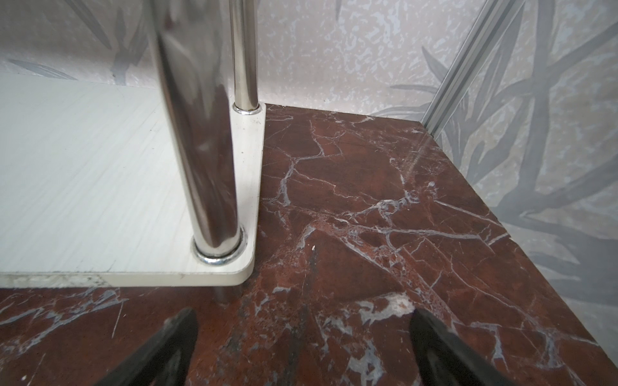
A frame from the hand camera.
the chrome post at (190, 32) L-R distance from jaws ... Left by 0.027 meters.
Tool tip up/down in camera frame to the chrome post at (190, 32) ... Up.
